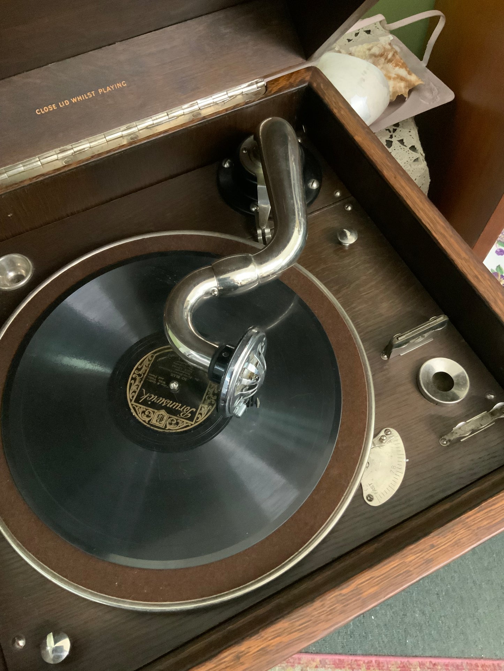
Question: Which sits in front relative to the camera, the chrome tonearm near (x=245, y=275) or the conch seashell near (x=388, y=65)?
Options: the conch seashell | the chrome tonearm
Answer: the chrome tonearm

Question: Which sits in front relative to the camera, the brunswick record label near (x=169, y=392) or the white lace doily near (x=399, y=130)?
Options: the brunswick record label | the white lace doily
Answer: the brunswick record label

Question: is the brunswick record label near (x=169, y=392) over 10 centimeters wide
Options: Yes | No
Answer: No

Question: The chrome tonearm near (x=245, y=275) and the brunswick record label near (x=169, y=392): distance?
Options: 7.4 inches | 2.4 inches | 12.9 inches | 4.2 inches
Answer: 4.2 inches

